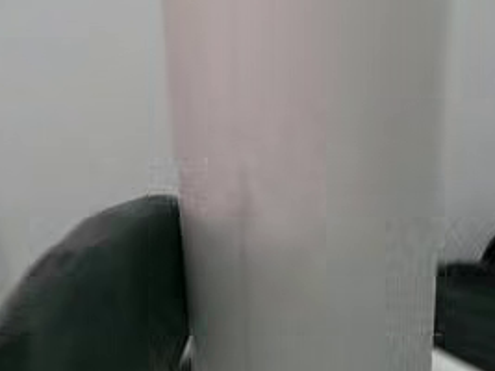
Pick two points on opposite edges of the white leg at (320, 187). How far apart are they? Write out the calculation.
Real size ≈ 3.1 cm
Edges: (180, 187), (438, 187)
Apparent size = 438 - 180 = 258 px
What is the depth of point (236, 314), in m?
0.087
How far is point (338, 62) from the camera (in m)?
0.078
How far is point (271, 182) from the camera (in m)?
0.081
